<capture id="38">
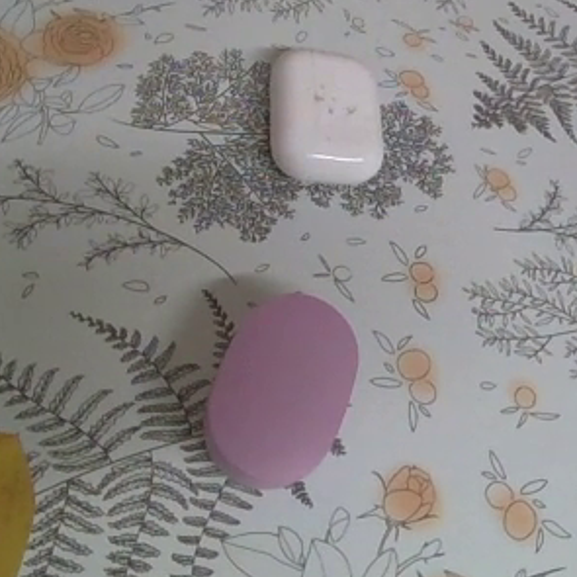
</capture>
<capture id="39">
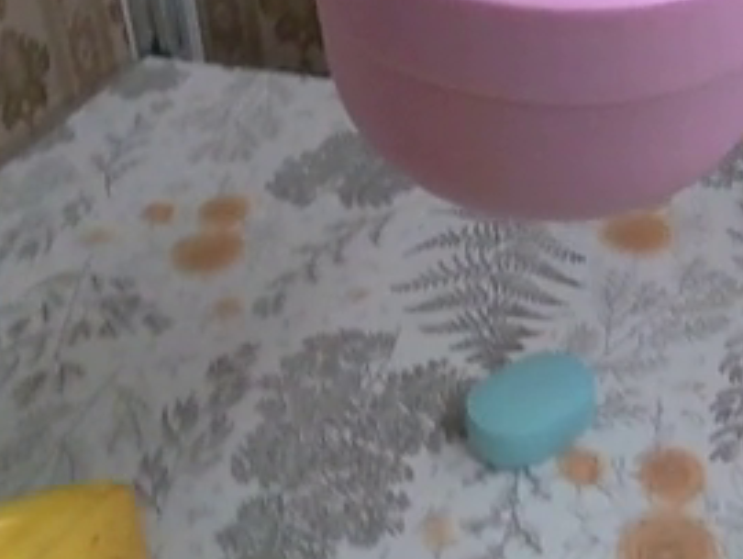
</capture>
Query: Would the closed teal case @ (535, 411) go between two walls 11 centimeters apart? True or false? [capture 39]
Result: true
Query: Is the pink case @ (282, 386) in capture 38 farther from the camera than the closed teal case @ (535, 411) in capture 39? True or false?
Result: false
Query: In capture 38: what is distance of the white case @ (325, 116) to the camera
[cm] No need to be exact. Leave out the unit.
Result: 29
